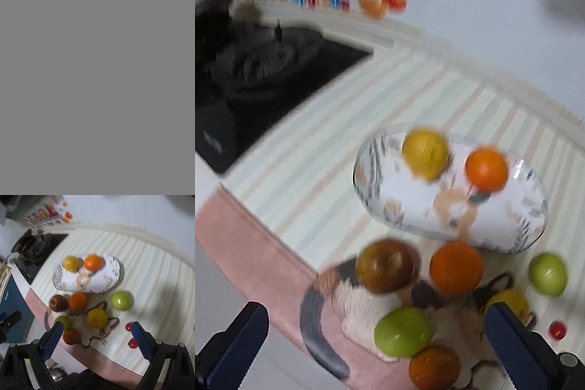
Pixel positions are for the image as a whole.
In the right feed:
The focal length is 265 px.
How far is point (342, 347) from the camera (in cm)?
28.7
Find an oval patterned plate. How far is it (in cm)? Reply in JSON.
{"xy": [512, 230], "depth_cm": 33.0}
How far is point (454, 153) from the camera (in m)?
0.367
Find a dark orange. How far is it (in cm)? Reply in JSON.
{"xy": [434, 368], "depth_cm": 23.4}
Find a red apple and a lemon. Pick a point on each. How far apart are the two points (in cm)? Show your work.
Red apple: pixel (385, 265), depth: about 26.7 cm
Lemon: pixel (425, 153), depth: about 31.2 cm
Difference across the image: about 13.9 cm
Depth difference = 31.2 - 26.7 = 4.5 cm
Distance = sqrt(difference across the image^2 + depth difference^2) = sqrt(13.9^2 + 4.5^2) = 14.6 cm
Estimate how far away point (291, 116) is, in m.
0.411
